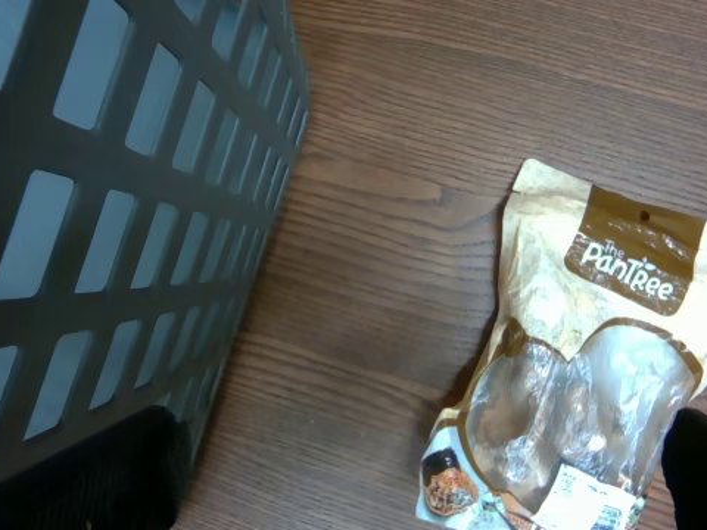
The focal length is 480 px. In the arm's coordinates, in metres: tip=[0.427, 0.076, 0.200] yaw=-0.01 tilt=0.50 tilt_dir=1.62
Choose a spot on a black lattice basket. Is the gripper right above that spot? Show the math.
Black lattice basket: pixel (84, 175)
Spot straight below the gripper: (420, 337)
Offset right in the image ≈ -0.080 m
Offset up in the image ≈ 0.057 m
Image right, in the arm's axes = (cos(yaw), sin(yaw)) = (cos(-0.01), sin(-0.01)) = (1.000, -0.010)
Image up, in the arm's axes = (-sin(yaw), cos(yaw)) = (0.010, 1.000)
Move = offset right × image right + offset up × image up = -0.080 × (1.000, -0.010) + 0.057 × (0.010, 1.000) = (-0.079, 0.058) m
Target = tip + move = (0.427, 0.076) + (-0.079, 0.058) = (0.348, 0.134) m
Length of the move = √((-0.079)² + 0.058²) = 0.098 m
Lined up (within 0.02 m)? 0.098 ≥ 0.02, so no
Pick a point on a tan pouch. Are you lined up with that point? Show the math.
Tan pouch: pixel (607, 367)
Spot straight below the gripper: (420, 337)
Offset right in the image ≈ 0.107 m
Offset up in the image ≈ -0.013 m
Image right, in the arm's axes = (cos(yaw), sin(yaw)) = (cos(-0.01), sin(-0.01)) = (1.000, -0.010)
Image up, in the arm's axes = (-sin(yaw), cos(yaw)) = (0.010, 1.000)
Move = offset right × image right + offset up × image up = 0.107 × (1.000, -0.010) + (-0.013) × (0.010, 1.000) = (0.107, -0.014) m
Target = tip + move = (0.427, 0.076) + (0.107, -0.014) = (0.534, 0.062) m
Length of the move = √(0.107² + (-0.014)²) = 0.108 m
Lined up (within 0.02 m)? 0.108 ≥ 0.02, so no
